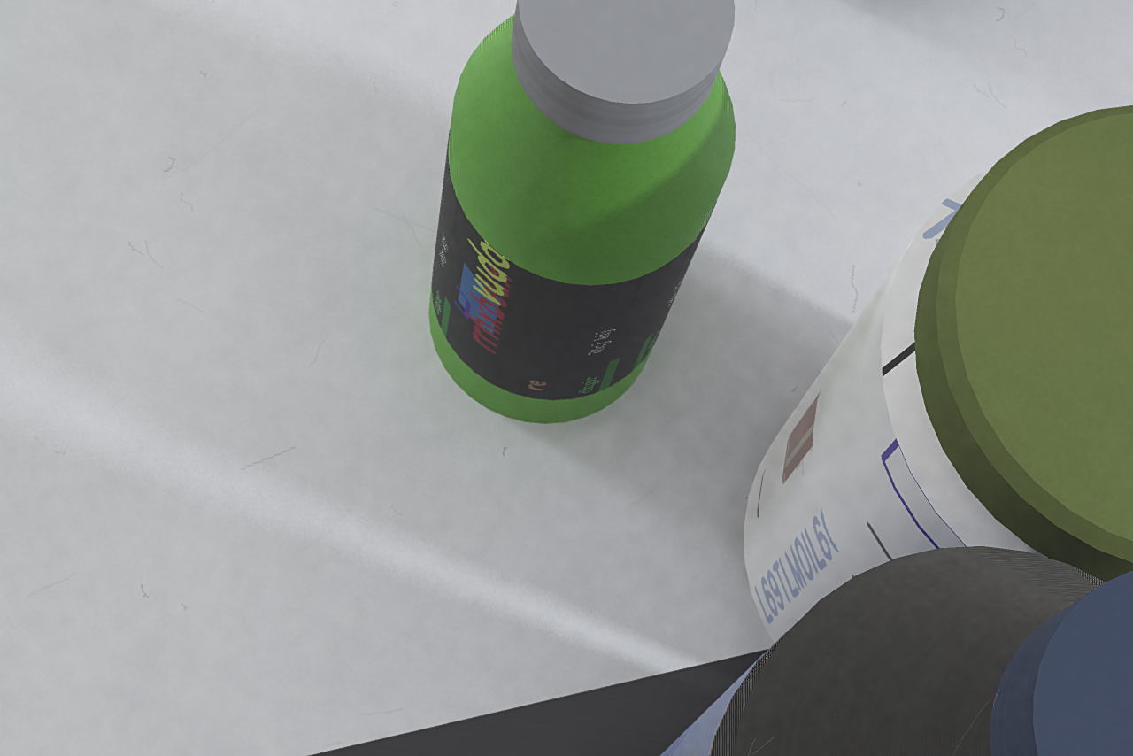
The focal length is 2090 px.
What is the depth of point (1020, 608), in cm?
22.2
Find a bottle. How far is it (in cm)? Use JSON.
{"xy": [576, 196], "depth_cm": 30.6}
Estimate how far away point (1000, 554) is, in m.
0.249
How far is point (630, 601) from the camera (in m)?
0.388
